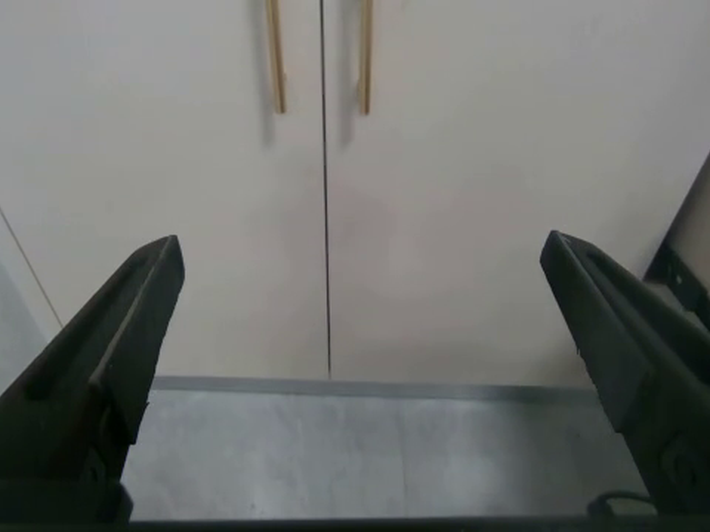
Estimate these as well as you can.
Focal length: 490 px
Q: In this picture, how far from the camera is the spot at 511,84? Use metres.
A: Around 0.488 m.
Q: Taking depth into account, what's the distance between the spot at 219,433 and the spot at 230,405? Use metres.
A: Around 0.056 m.
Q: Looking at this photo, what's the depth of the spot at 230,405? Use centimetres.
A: Around 85.5 cm.
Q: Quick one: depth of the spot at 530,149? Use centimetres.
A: Around 53.4 cm.
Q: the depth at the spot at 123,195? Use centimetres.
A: Around 56.0 cm.
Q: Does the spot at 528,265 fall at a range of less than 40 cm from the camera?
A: Nope.
